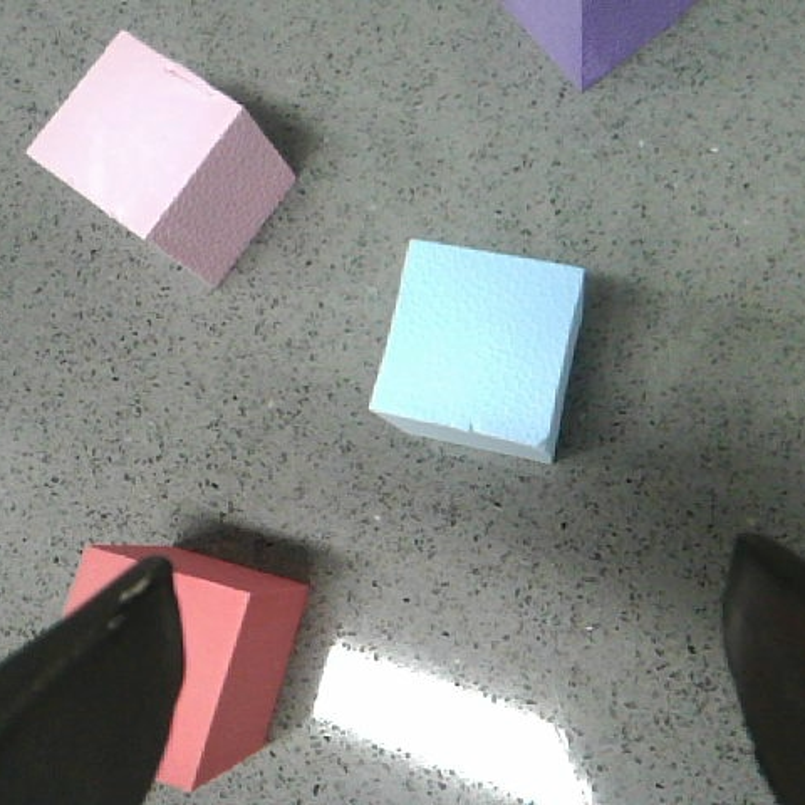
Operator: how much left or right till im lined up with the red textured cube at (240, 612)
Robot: The horizontal offset in the image from the tool tip to the red textured cube at (240, 612) is 2.7 inches left.
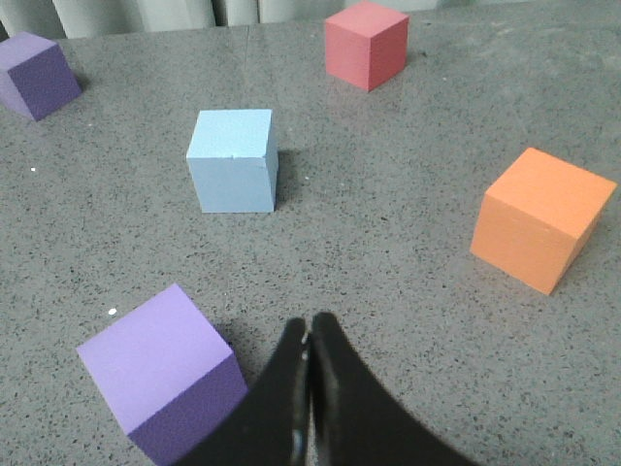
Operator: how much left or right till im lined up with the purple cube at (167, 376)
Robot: The horizontal offset in the image from the tool tip to the purple cube at (167, 376) is 2.9 inches left.
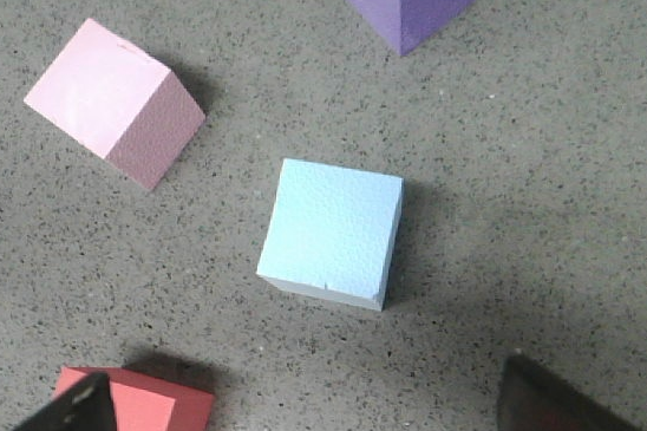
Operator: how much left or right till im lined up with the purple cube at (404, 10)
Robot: The horizontal offset in the image from the tool tip to the purple cube at (404, 10) is 1.9 inches right.
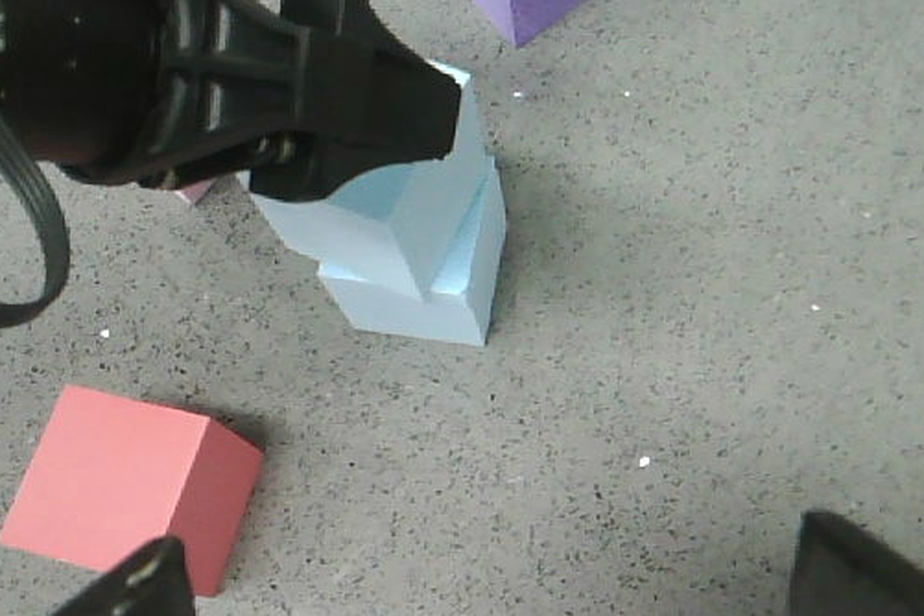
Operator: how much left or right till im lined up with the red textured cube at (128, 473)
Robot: The horizontal offset in the image from the tool tip to the red textured cube at (128, 473) is 5.2 inches left.
